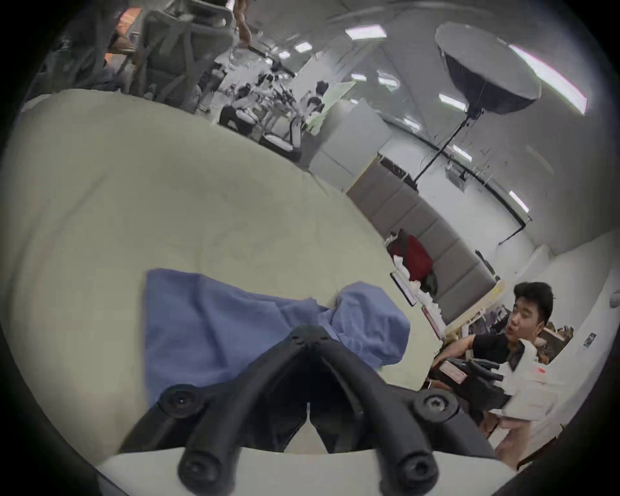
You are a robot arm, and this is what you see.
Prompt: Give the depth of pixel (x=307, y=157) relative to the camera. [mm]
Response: Estimated at 3122 mm.

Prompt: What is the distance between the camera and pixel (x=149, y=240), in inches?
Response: The depth is 6.4 in.

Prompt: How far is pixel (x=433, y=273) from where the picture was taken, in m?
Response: The depth is 0.780 m.

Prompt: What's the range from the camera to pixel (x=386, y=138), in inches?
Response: It's 114.7 in away.

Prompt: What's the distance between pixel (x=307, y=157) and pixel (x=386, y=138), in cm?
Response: They're about 158.2 cm apart.

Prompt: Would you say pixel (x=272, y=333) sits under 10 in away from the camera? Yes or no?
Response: yes

